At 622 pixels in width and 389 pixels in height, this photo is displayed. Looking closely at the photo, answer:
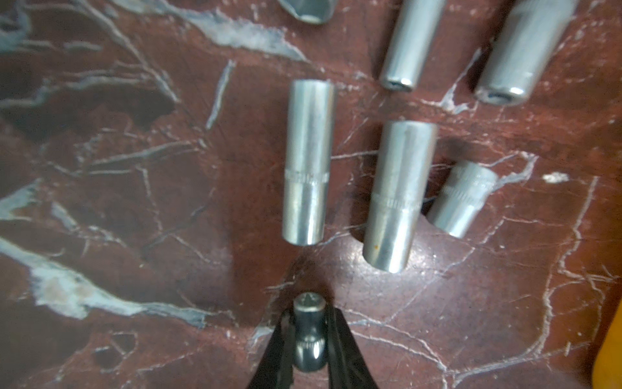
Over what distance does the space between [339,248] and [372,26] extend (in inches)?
2.94

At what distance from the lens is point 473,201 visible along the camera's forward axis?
76 mm

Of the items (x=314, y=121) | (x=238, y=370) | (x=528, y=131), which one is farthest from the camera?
(x=238, y=370)

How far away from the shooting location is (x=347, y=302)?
0.098 metres

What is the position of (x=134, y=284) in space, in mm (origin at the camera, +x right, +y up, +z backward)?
(-71, -34, -87)

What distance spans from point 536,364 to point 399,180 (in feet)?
0.472

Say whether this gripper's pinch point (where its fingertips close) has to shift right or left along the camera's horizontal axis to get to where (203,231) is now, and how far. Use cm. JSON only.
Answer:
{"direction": "left", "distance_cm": 4.1}

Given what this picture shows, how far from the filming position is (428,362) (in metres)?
0.113

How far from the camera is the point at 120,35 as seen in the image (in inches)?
2.56

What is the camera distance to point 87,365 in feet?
0.315

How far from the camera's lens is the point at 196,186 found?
0.079 meters

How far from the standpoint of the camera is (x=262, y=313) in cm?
9.6

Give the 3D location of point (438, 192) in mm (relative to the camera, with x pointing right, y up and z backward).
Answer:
(51, 1, -87)

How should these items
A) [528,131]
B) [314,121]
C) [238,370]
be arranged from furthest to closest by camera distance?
[238,370]
[528,131]
[314,121]

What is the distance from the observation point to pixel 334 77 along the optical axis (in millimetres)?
73

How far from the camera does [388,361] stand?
4.35 inches

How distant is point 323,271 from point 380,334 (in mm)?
45

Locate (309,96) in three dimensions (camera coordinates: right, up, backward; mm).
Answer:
(0, 26, -61)

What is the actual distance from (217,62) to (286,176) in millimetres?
40

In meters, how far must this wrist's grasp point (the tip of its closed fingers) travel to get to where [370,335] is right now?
0.033

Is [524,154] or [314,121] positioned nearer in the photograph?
[314,121]

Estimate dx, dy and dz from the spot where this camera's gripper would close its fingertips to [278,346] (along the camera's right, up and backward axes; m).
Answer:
(-0.011, 0.004, 0.023)

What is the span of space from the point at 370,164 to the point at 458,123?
0.035 meters

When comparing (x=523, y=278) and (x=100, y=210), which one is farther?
(x=523, y=278)

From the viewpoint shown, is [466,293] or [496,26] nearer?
[496,26]

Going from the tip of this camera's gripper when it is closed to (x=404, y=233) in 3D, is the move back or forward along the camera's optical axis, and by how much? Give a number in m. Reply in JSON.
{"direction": "back", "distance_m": 0.021}

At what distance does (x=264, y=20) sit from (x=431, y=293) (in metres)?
0.121
